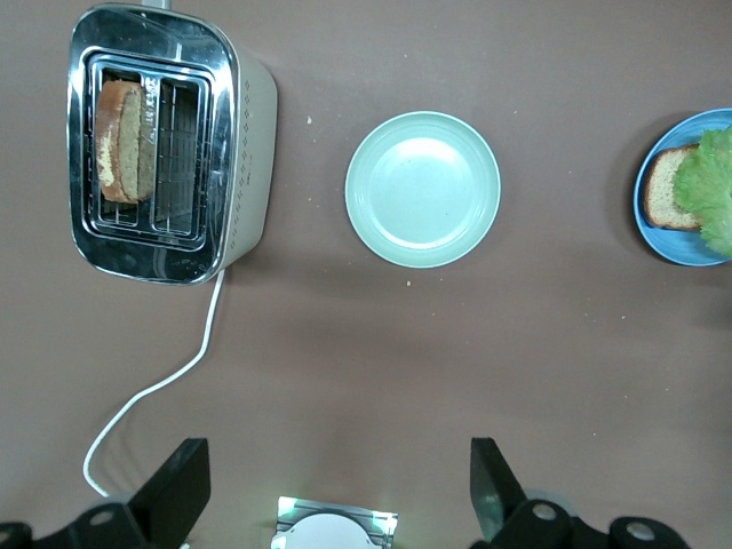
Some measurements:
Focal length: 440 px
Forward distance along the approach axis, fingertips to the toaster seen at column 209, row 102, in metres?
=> About 0.249 m.
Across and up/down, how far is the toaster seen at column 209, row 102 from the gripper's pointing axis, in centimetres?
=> Left by 13.4 cm, then up by 20.0 cm.
